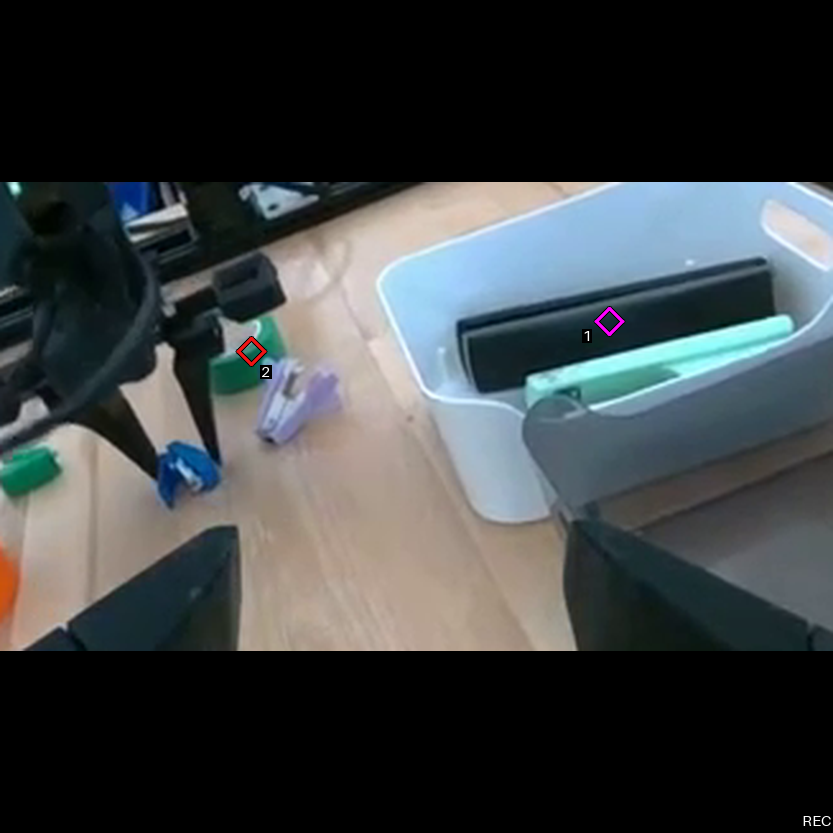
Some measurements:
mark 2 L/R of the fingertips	left
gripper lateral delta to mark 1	0.127 m right
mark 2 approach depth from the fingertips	0.409 m
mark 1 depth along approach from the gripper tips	0.293 m
